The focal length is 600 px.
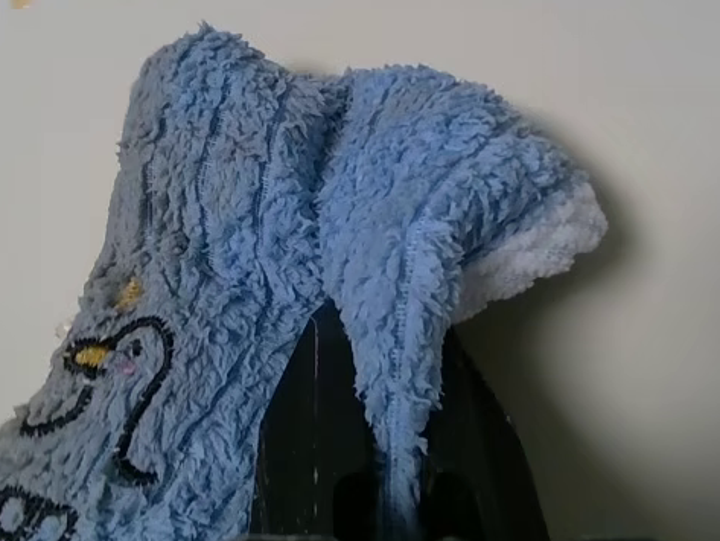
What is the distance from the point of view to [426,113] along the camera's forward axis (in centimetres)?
11.0

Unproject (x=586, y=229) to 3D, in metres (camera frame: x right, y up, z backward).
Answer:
(0.038, 0.007, -0.102)

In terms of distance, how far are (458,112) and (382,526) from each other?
0.069 meters

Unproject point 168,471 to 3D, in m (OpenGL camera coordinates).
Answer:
(-0.034, -0.036, -0.105)

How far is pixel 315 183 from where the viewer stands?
12.2 cm

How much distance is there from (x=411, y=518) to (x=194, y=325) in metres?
0.057

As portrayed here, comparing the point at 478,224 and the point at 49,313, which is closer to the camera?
the point at 478,224

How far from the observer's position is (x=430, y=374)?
8.6cm

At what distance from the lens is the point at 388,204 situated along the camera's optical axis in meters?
0.103

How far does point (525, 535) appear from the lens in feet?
0.227

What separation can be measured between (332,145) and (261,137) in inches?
0.58

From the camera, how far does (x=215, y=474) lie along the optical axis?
0.105 metres

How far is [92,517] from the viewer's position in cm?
10.2

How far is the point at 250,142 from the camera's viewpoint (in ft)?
0.405

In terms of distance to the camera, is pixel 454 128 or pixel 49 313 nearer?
pixel 454 128

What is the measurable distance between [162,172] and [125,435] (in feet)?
0.182

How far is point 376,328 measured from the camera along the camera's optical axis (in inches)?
3.65

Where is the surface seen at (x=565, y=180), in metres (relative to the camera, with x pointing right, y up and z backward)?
(0.034, 0.015, -0.102)

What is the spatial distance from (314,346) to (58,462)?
0.181 ft

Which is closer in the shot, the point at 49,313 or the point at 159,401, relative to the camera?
the point at 159,401

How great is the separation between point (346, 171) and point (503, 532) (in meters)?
0.072
